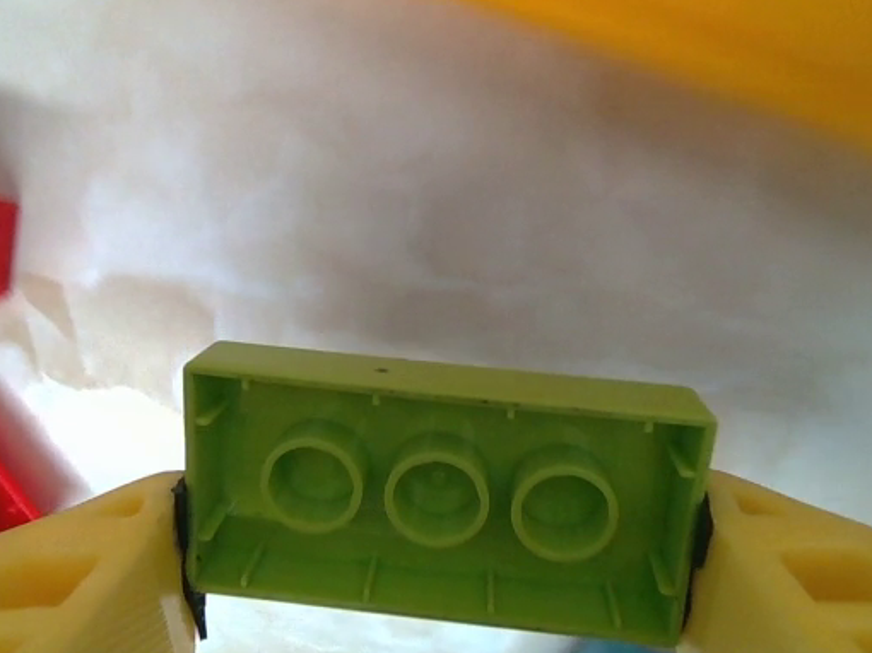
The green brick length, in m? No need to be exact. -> 0.06 m
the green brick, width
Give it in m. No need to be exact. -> 0.03 m
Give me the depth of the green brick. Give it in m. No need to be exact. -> 0.08 m
